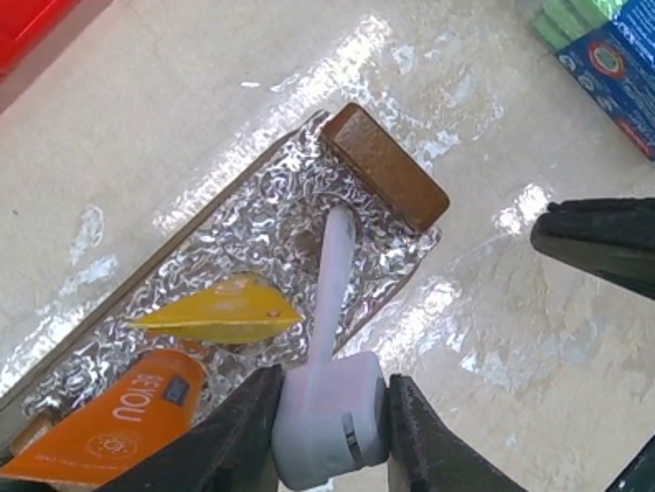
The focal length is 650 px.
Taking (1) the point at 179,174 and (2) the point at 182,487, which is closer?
(2) the point at 182,487

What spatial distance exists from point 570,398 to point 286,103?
244mm

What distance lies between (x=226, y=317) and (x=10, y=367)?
219mm

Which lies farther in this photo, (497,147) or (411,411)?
(497,147)

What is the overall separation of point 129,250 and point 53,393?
4.34 inches

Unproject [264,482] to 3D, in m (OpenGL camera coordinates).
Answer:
(-0.011, -0.041, -0.109)

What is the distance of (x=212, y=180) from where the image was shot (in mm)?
357

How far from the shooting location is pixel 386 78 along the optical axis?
0.369 m

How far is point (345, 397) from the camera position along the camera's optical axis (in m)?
0.126

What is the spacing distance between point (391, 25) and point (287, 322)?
0.239 m

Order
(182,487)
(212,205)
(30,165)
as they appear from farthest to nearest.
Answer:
(30,165) → (212,205) → (182,487)

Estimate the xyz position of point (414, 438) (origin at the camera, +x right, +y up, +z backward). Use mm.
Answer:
(13, -29, -96)

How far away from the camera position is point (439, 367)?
372 millimetres

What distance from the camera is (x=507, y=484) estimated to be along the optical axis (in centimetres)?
7.9

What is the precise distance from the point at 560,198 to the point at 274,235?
0.199m

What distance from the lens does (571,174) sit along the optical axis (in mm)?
382

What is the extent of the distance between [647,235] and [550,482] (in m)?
0.340

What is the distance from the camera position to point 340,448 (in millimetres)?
120

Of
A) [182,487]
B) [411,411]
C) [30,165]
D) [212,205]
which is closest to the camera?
[182,487]

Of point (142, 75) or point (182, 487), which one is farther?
point (142, 75)

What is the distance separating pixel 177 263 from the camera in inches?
10.38

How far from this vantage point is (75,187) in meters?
0.349

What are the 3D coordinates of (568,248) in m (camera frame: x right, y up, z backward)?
(0.039, 0.000, -0.101)
